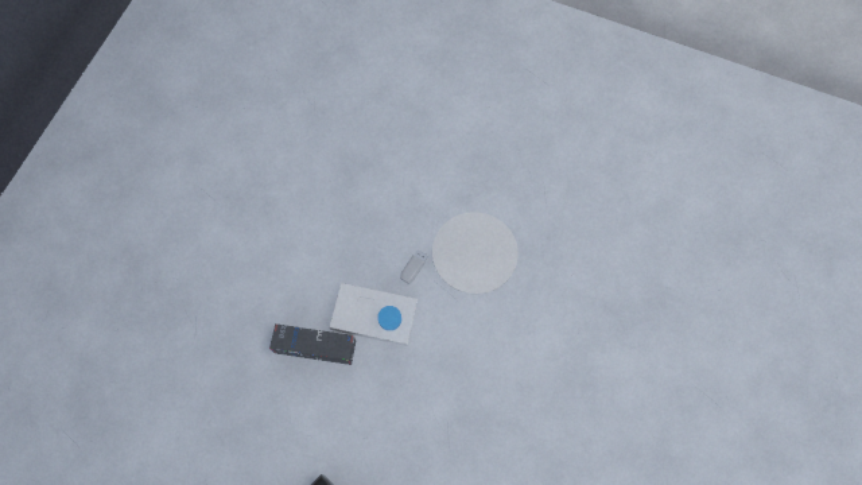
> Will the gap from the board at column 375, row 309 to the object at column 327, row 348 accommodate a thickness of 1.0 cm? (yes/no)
No
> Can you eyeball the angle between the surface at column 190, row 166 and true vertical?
90 deg
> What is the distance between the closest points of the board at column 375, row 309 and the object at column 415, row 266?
1.7 cm
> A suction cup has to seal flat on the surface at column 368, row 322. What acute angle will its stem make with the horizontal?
90 deg
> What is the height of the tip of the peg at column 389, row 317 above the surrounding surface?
1.0 cm
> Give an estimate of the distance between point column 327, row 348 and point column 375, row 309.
6.9 cm
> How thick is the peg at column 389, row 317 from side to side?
2.6 cm
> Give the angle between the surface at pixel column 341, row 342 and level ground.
0 deg
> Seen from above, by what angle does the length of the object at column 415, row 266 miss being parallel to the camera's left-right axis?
58 deg
